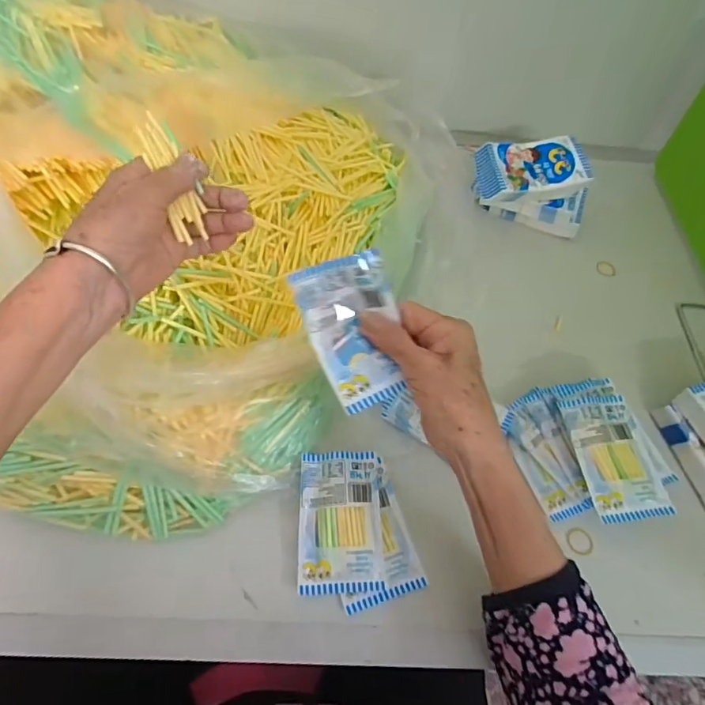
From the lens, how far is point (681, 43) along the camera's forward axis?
574 millimetres

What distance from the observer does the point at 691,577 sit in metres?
0.400

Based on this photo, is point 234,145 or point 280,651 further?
point 234,145

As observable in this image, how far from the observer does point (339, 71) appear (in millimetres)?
525

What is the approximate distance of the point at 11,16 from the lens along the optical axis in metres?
0.459

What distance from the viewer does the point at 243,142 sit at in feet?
1.671

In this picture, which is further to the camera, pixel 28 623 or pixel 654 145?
pixel 654 145

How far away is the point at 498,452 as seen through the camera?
0.312 m

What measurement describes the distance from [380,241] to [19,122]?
33.0cm

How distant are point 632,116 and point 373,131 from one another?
1.188ft

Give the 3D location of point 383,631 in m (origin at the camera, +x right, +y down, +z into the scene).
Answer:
(0.023, 0.205, 0.363)

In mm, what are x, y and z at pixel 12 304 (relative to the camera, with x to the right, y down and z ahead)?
(-186, -26, 270)

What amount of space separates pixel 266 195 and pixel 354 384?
9.87 inches

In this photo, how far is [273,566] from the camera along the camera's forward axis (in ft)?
1.248

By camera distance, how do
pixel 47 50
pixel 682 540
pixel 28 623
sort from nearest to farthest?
pixel 28 623 → pixel 682 540 → pixel 47 50

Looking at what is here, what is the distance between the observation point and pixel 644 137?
679 millimetres

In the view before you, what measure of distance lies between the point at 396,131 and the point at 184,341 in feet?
1.119

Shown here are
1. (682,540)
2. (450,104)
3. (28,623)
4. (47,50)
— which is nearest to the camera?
(28,623)

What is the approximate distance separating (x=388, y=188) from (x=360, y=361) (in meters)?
0.268

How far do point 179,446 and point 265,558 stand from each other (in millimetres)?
109

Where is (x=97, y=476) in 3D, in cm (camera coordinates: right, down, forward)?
(-18.6, 9.1, 36.0)

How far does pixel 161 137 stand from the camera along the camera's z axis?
0.350 metres

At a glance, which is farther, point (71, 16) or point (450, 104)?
point (450, 104)
